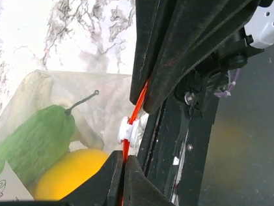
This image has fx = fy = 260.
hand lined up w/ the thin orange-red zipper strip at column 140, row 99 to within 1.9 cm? No.
